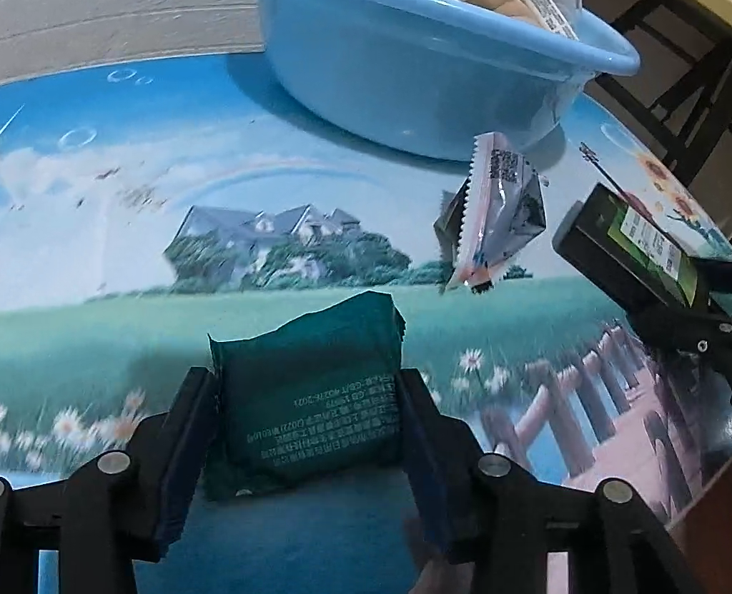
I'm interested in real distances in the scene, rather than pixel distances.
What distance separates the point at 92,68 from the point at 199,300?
0.745 feet

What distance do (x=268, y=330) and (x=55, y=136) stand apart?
0.170m

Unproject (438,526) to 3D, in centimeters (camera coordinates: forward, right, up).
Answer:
(7.5, 1.5, -4.3)

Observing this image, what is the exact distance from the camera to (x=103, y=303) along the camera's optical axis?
0.438 ft

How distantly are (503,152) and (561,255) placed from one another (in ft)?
0.227

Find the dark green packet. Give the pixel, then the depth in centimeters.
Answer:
(314,403), 11.0 centimeters

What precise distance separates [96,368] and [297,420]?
0.068 meters

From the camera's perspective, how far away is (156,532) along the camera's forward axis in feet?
0.200

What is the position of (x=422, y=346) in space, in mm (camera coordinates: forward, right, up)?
(153, 20, -17)

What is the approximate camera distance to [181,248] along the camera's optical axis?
0.156 metres

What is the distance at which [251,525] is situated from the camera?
10.5 cm

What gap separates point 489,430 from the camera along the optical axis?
0.139 metres

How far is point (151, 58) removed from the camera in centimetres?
25.1

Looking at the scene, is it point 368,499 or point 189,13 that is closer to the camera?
point 368,499

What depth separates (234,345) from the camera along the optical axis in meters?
0.125

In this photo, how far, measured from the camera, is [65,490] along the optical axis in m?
0.060

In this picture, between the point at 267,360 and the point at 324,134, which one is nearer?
the point at 267,360

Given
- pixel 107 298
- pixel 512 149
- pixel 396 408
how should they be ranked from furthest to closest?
pixel 512 149, pixel 107 298, pixel 396 408
